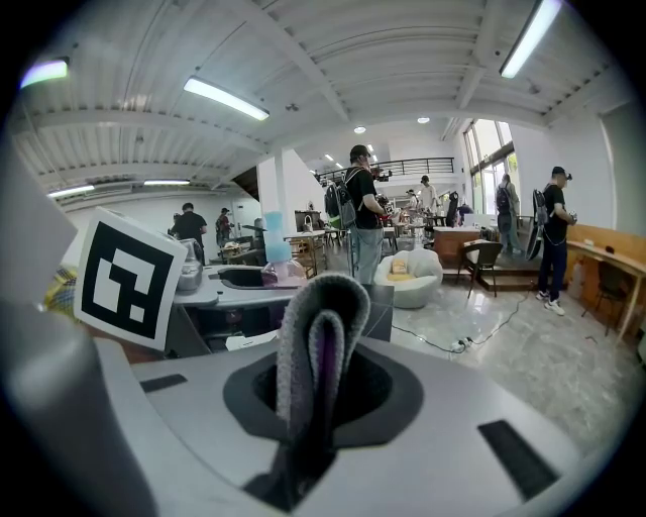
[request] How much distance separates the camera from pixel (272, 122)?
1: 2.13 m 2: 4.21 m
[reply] 1
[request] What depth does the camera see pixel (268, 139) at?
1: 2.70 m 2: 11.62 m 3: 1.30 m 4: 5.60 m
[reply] 1
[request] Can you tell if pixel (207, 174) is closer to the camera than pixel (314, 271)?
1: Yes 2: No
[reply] 2
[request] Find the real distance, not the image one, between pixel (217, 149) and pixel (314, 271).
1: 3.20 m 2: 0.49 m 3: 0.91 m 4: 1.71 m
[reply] 1
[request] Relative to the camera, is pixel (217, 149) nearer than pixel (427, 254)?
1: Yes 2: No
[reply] 2
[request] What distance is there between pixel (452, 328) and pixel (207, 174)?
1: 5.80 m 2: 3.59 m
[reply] 1
